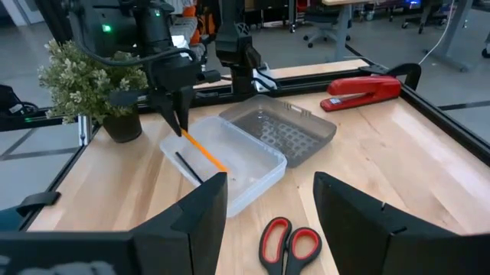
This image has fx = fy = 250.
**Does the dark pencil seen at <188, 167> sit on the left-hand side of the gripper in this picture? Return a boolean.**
true

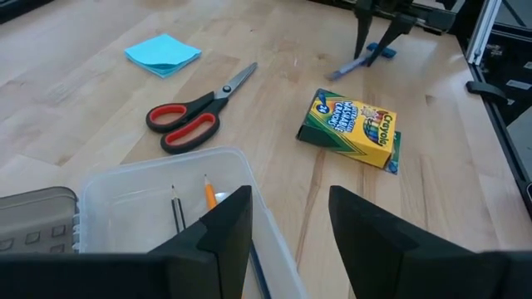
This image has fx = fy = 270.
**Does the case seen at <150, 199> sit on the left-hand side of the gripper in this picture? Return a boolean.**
true

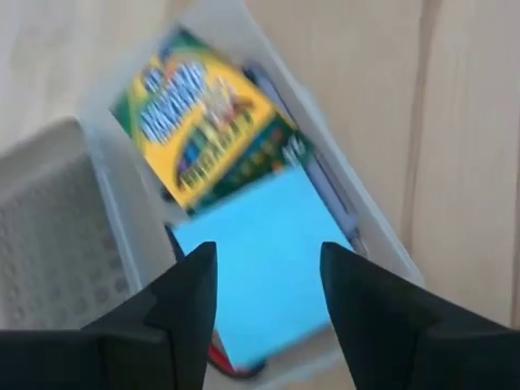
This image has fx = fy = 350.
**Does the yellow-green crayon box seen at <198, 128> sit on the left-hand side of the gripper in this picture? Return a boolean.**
true

